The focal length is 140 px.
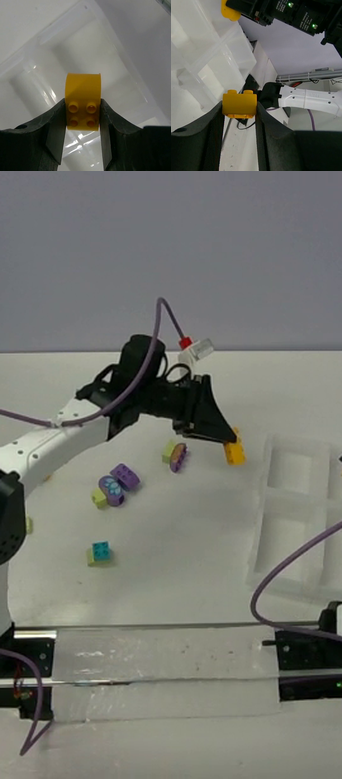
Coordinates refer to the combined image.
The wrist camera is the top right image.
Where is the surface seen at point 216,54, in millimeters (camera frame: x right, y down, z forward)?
(-98, -77, 336)

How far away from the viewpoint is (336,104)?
16.22 inches

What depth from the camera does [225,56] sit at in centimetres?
36.4

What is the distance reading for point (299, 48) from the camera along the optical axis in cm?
67.2

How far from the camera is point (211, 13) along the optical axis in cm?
41.3

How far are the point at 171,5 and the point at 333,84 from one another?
901 millimetres

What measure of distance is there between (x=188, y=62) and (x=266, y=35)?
0.447 metres

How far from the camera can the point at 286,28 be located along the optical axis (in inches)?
23.25

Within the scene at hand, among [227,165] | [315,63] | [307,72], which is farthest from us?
[307,72]

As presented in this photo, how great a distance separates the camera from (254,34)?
647 millimetres

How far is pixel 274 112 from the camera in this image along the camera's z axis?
81.7 centimetres

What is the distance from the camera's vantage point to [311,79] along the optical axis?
78.4cm

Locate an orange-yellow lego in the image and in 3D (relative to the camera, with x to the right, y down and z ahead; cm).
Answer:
(239, 103), at (-1.5, 1.6, 12.0)

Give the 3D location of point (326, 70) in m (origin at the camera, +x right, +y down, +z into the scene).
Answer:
(0.362, -0.081, 0.752)

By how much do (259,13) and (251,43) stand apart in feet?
1.351

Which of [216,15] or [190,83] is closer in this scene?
[190,83]

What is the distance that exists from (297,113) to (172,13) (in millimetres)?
1558
